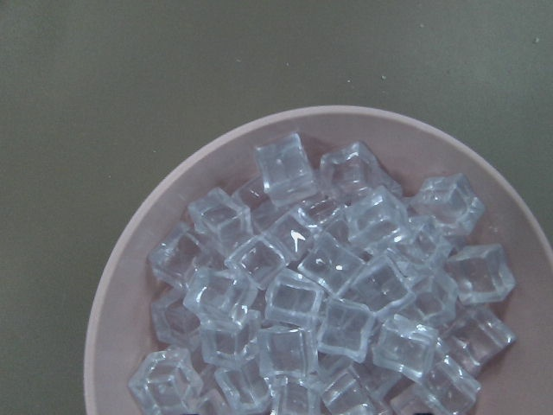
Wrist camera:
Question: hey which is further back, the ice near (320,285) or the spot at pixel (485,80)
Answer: The spot at pixel (485,80), it's more distant.

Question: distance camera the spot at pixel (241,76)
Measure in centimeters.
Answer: Its depth is about 26.2 centimeters.

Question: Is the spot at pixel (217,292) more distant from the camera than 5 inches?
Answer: yes

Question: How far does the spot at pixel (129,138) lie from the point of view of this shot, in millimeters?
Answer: Roughly 248 millimeters.

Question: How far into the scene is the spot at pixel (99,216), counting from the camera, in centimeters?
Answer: Approximately 24.1 centimeters.

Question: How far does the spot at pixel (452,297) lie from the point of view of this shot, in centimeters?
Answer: I'd say 20.0 centimeters.

